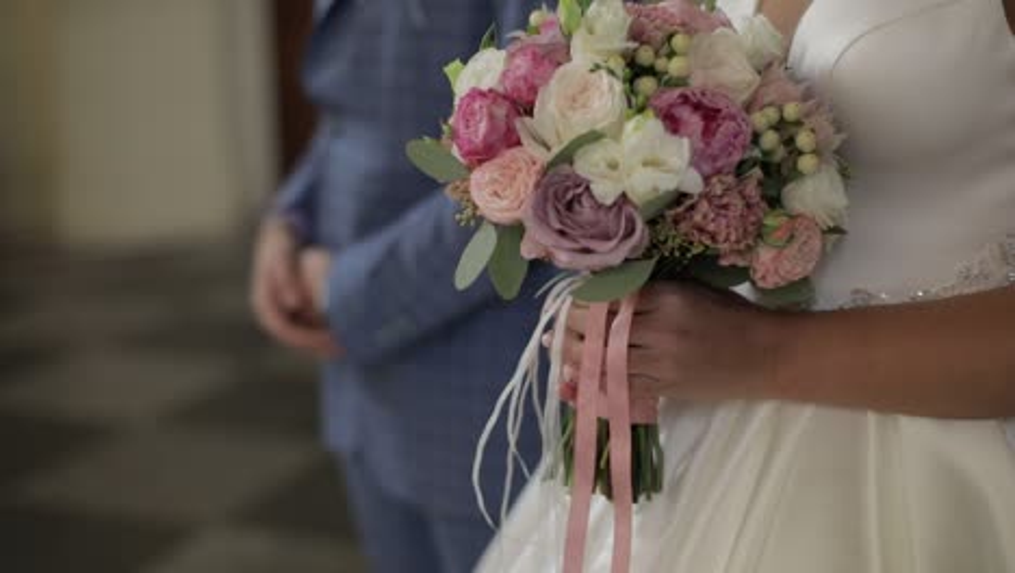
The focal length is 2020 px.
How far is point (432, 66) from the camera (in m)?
1.327
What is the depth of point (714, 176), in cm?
103.3
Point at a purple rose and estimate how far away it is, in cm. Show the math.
Location: (580, 226)
Edges: (530, 209), (647, 246)
Apparent span = √((647 - 530)² + (246 - 209)²) = 123 px
Real span ≈ 6.3 cm
Distance from the camera = focal length × real span / apparent span = 2020 × 6.3 / 123 = 103.5 cm
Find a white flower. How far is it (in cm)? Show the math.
Location: (638, 163)
Edges: (575, 166), (690, 159)
Apparent span = √((690 - 575)² + (166 - 159)²) = 115 px
Real span ≈ 5.8 cm
Distance from the camera = focal length × real span / apparent span = 2020 × 5.8 / 115 = 101.9 cm
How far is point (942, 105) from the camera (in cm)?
110.3
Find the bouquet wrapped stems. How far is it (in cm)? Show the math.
Location: (638, 459)
Edges: (562, 441), (662, 472)
Apparent span = √((662 - 562)² + (472 - 441)²) = 105 px
Real span ≈ 5.9 cm
Distance from the camera = focal length × real span / apparent span = 2020 × 5.9 / 105 = 113.5 cm
